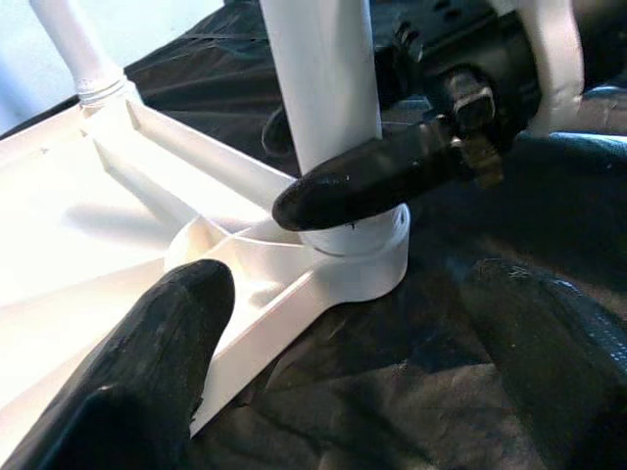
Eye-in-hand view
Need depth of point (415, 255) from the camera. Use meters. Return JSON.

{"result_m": 0.195}

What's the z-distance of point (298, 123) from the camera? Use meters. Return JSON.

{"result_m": 0.147}

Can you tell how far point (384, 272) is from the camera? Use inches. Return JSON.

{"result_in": 6.8}

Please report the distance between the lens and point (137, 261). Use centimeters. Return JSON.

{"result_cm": 21.1}

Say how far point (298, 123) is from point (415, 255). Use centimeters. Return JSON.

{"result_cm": 8.9}

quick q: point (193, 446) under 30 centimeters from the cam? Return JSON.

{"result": true}

